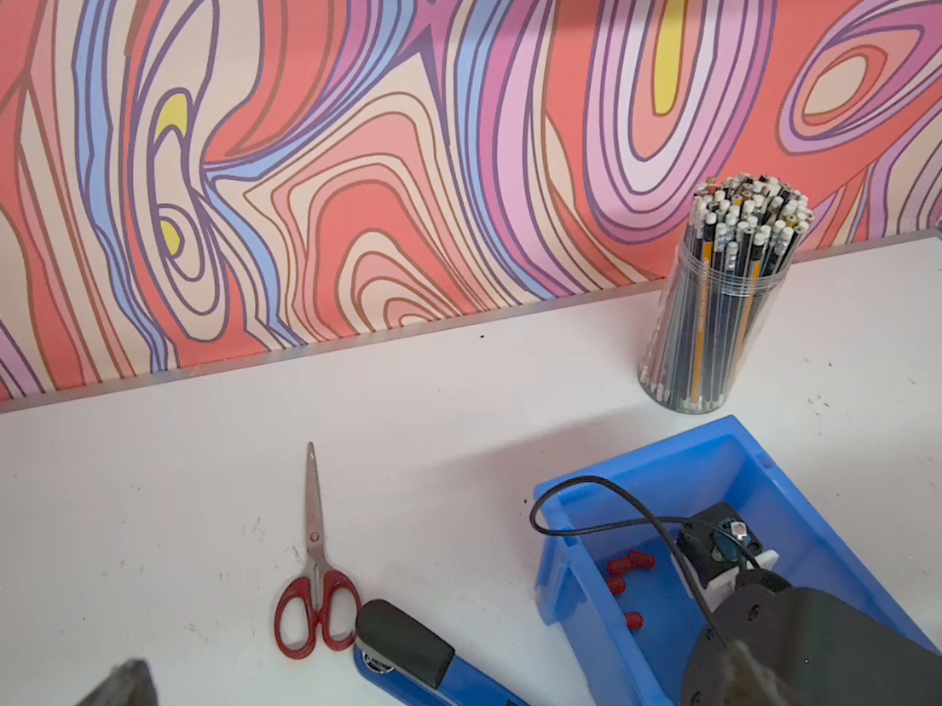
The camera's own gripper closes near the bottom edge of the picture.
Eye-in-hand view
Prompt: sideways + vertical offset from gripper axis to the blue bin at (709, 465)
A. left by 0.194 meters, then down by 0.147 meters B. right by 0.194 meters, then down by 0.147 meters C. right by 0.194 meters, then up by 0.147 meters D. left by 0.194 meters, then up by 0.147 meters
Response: B

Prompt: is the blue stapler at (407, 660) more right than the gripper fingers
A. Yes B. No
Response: B

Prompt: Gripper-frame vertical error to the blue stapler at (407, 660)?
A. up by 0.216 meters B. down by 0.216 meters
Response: B

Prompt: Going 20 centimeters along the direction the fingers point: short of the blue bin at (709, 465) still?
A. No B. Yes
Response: B

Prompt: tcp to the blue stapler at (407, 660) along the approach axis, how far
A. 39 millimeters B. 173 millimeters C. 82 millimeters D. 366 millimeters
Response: B

